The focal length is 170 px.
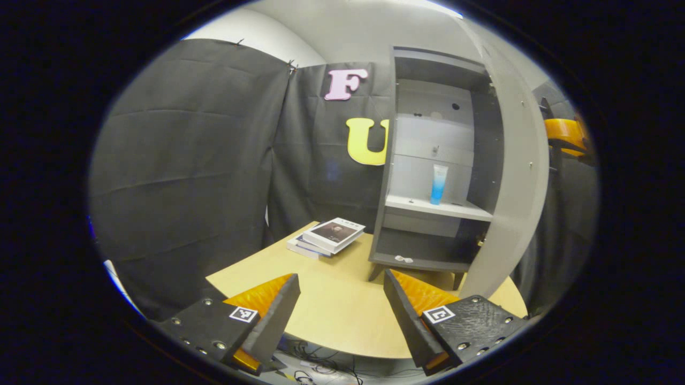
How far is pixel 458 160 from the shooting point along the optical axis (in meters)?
0.573

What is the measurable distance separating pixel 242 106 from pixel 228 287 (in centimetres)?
102.5

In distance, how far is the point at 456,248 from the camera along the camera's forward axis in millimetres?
501

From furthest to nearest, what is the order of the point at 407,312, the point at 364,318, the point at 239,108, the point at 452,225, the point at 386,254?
1. the point at 239,108
2. the point at 452,225
3. the point at 386,254
4. the point at 364,318
5. the point at 407,312

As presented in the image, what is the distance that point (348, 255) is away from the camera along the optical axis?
0.687 m

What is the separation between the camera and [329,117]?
93.2 centimetres

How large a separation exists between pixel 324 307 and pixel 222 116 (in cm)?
108.0

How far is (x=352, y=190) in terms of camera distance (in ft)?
3.058

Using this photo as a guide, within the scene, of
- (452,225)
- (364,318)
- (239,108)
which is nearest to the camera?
(364,318)

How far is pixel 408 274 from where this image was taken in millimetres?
540

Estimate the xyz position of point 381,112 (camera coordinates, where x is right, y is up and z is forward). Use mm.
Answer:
(224, 535, 846)

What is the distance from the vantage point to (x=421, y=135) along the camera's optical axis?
610 mm

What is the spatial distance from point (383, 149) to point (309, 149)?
1.439 ft

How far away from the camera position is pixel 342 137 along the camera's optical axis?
0.919 meters

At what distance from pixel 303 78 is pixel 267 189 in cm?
93.5

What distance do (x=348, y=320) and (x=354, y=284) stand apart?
165 mm

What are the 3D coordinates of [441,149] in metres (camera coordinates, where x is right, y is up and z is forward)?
(0.407, 0.215, 0.592)

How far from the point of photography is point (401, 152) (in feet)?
2.133

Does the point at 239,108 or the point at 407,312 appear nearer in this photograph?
the point at 407,312

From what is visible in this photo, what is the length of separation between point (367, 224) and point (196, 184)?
961 millimetres

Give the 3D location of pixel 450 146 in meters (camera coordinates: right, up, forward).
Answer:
(0.447, 0.229, 0.576)

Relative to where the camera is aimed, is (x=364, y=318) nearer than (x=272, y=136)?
Yes

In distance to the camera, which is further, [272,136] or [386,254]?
[272,136]
